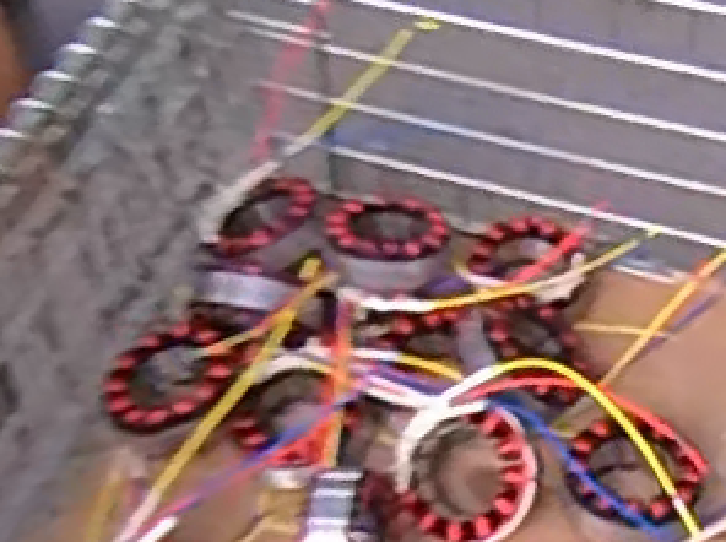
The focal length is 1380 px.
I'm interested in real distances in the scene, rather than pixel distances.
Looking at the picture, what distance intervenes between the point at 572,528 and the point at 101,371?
318 millimetres

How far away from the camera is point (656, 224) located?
92.9 cm

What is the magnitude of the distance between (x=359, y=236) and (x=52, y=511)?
251mm

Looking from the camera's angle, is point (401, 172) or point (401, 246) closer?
point (401, 246)

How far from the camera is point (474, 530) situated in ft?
2.685

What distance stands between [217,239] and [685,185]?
1.053 ft

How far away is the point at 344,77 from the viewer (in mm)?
937

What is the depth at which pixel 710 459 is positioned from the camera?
0.869 meters

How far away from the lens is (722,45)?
813 millimetres

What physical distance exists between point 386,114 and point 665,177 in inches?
7.76

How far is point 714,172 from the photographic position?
2.941ft

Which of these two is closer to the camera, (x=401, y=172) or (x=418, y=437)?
(x=418, y=437)

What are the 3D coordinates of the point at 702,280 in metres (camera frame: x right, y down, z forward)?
(0.232, 0.007, 0.928)

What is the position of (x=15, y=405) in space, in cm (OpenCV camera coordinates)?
(-20.1, 7.8, 83.6)

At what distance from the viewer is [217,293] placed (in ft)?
2.880

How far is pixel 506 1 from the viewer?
852 mm

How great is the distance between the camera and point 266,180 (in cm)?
97.9

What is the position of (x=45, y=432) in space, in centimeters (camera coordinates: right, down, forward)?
(-18.8, 9.5, 85.2)

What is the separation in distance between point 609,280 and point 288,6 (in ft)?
0.944

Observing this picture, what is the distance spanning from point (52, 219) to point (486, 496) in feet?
1.031
